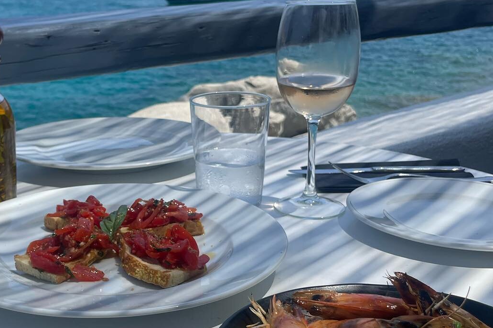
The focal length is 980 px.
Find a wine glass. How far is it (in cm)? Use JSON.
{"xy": [317, 79], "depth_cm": 94.3}
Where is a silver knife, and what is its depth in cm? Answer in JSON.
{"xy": [388, 169], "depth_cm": 101.8}
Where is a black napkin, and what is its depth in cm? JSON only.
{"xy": [349, 184], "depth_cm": 101.0}
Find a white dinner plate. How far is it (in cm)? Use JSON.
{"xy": [121, 294], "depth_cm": 77.6}
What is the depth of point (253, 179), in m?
0.97
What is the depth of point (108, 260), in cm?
84.3
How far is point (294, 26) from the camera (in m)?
0.94
